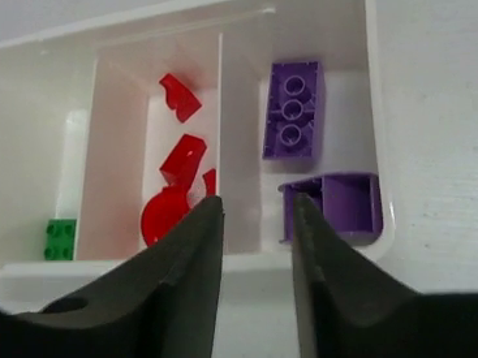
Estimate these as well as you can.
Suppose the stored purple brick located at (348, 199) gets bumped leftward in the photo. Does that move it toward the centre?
yes

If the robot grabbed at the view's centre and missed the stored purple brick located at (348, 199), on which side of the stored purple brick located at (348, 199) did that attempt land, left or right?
left

